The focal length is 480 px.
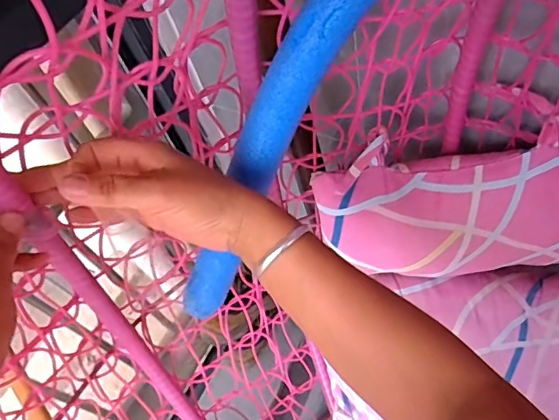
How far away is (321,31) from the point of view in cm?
33.2

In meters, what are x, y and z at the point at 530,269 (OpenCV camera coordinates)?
(0.350, 0.082, 0.623)

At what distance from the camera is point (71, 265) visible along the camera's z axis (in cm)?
43.6

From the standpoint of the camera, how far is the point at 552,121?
1.517ft

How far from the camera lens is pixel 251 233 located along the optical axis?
1.118 ft

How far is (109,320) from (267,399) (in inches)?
12.14

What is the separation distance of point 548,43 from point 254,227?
0.291 meters

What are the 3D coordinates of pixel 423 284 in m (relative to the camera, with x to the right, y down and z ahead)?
(0.203, 0.104, 0.649)

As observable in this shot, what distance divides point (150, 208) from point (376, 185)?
29.1cm

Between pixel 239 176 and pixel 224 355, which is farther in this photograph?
pixel 224 355

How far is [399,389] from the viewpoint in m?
0.312

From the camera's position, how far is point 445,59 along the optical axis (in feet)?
1.757

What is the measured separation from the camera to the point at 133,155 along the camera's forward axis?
0.338 metres

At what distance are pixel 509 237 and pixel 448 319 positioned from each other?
167mm

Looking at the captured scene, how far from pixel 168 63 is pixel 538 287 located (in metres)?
0.540

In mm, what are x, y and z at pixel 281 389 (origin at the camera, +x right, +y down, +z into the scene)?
(4, 279, 735)

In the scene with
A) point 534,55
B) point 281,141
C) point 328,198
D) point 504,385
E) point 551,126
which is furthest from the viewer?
point 328,198

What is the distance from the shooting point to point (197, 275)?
17.46 inches

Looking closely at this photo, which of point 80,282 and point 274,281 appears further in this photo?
point 80,282

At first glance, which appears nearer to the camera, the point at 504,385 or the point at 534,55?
the point at 504,385

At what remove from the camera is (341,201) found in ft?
1.816

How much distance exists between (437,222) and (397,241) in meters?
0.057

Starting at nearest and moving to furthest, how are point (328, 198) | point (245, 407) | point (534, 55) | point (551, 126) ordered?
point (534, 55), point (551, 126), point (328, 198), point (245, 407)
